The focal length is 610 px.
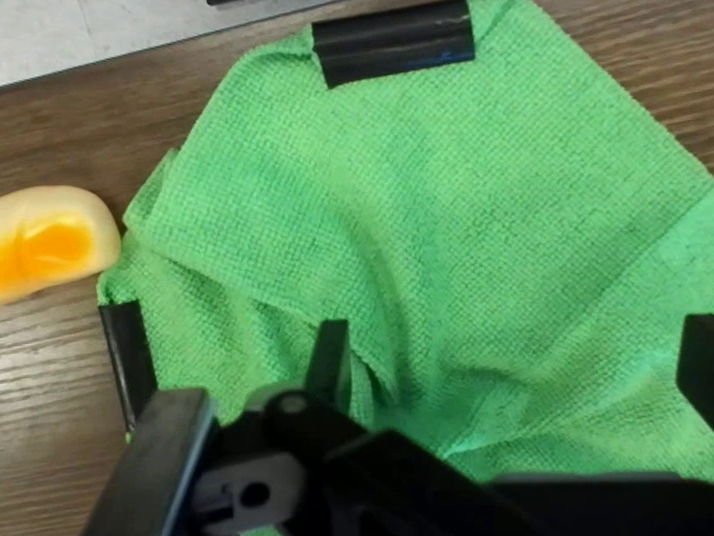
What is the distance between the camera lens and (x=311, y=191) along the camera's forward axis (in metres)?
0.220

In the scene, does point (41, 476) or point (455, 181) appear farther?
point (41, 476)

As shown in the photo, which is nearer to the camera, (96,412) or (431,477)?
(431,477)

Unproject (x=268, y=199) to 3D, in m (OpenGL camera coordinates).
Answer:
(-0.031, 0.024, -0.220)

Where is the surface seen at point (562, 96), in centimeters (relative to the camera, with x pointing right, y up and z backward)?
(7.0, 5.9, -20.3)

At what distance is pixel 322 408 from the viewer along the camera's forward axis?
11.4cm

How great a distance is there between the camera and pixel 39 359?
9.92 inches

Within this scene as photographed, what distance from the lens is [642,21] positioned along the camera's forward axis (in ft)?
0.647

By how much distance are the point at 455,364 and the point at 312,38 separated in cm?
12.8

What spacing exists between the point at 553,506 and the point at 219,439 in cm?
6.0

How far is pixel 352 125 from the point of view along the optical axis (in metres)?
0.213

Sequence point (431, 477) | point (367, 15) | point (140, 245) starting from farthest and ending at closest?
point (140, 245) → point (367, 15) → point (431, 477)

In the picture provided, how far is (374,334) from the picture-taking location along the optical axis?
0.232m

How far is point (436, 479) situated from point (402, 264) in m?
0.144

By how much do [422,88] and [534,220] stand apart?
61mm

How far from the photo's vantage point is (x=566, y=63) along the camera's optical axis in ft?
0.657

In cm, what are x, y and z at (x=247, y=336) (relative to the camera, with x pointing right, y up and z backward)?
(-4.1, -2.6, -23.9)

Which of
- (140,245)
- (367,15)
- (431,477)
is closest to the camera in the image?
(431,477)

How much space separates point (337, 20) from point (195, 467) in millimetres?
153

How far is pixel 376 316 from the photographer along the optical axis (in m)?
0.231

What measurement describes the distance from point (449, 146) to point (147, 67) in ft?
0.349

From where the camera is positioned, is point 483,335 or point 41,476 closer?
point 483,335

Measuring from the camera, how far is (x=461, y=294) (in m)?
0.226
